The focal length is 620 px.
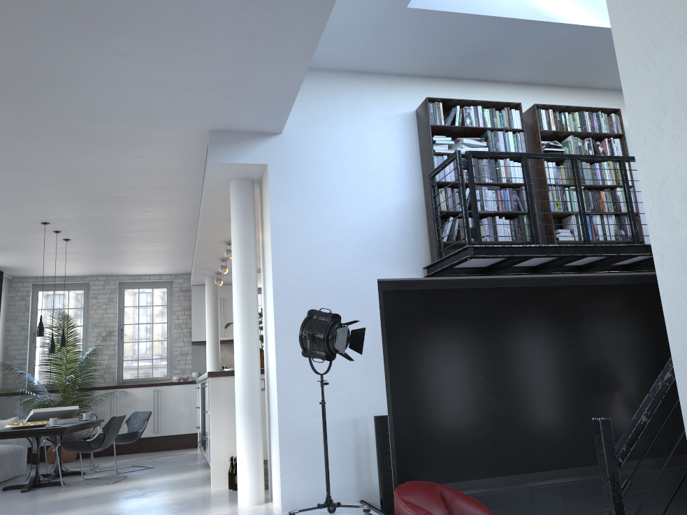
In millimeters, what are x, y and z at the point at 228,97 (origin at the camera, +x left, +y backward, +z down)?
(939, -5002, -1303)

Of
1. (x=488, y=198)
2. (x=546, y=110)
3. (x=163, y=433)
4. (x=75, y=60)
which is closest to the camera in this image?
(x=75, y=60)

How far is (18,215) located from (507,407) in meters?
6.28

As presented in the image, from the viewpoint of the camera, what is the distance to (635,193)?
634 cm

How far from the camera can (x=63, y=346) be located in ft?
29.0

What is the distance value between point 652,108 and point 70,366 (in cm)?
1119

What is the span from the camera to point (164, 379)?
12.1 metres

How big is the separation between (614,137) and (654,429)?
9.94 feet

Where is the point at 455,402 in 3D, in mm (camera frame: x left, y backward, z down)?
(-1043, -5822, 1347)

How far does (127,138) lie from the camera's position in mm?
5687

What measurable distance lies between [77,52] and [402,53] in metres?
2.95

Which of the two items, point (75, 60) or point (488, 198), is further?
point (488, 198)

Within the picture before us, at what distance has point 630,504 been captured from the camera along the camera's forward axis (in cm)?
598

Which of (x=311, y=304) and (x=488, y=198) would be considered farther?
(x=488, y=198)

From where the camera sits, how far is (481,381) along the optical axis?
5927 millimetres

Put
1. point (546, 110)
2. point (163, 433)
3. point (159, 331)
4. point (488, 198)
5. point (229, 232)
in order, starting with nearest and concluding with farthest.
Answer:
point (488, 198) → point (546, 110) → point (229, 232) → point (163, 433) → point (159, 331)

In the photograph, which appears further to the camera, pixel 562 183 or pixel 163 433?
pixel 163 433

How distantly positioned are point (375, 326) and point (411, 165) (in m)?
1.64

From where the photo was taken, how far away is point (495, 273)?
19.6ft

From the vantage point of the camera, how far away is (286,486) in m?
5.18

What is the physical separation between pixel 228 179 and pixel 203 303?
636 centimetres

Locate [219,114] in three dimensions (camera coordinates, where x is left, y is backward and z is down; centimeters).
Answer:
(107, -530, -124)

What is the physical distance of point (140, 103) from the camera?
16.4 ft
